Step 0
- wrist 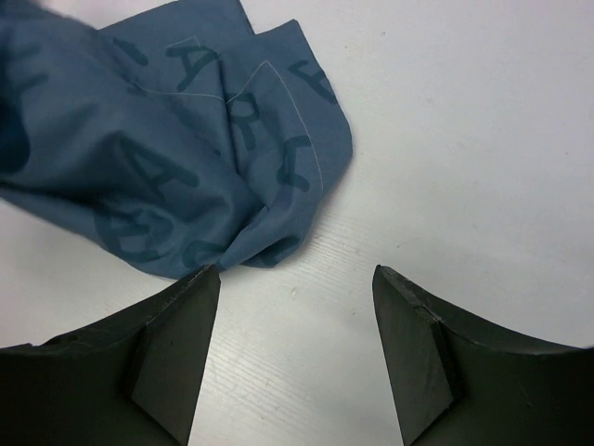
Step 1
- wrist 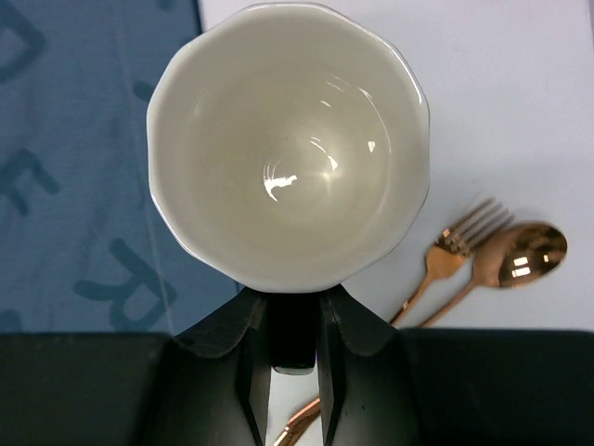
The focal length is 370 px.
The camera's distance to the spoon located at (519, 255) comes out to 21.4 cm.
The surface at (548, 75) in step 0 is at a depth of 33.2 cm.
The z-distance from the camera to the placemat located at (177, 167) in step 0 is 27.3 cm.
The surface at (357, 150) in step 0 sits 33.4 cm from the camera.
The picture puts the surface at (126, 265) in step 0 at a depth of 33.4 cm.
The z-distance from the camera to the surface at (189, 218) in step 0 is 30.8 cm.
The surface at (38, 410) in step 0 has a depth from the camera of 5.2 cm.
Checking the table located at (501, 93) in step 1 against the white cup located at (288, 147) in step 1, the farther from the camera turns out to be the table.
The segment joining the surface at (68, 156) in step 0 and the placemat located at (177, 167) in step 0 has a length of 7.3 cm.
